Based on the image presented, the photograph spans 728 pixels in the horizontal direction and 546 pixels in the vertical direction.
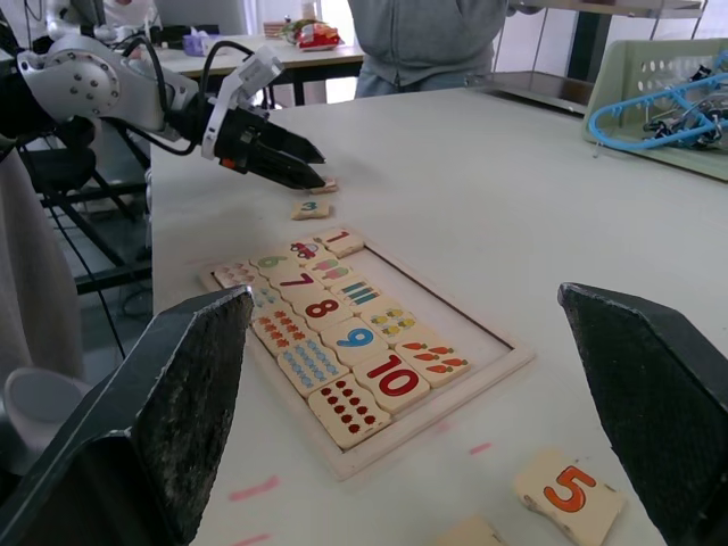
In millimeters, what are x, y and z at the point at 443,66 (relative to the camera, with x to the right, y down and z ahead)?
(181, -463, 978)

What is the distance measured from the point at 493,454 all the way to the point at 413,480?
0.123ft

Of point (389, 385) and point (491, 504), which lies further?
point (389, 385)

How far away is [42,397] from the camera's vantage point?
1.265 feet

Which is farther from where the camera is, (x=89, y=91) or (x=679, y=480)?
(x=89, y=91)

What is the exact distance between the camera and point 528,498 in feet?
0.563

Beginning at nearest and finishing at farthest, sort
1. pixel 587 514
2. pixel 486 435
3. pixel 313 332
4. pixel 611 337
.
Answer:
pixel 611 337, pixel 587 514, pixel 486 435, pixel 313 332

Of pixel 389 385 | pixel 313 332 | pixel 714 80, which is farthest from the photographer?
pixel 714 80

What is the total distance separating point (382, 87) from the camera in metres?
1.093

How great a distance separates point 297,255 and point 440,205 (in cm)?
15.0

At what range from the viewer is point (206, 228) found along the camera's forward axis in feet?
1.295

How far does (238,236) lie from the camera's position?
0.380m

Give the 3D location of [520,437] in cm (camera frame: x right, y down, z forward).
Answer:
(7.2, 7.4, 20.0)

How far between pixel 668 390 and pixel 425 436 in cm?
14.7

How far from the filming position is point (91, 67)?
0.359 m

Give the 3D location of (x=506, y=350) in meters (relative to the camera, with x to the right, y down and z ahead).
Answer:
(0.081, 0.042, 0.246)

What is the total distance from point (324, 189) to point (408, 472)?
1.040 ft

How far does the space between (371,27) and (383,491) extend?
1.052 metres

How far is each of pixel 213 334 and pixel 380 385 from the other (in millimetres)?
157

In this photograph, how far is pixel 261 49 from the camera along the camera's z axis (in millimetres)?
389

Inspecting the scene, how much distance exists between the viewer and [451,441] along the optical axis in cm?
20.0

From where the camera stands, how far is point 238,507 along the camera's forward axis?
0.178 metres

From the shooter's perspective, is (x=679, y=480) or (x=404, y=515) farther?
(x=404, y=515)
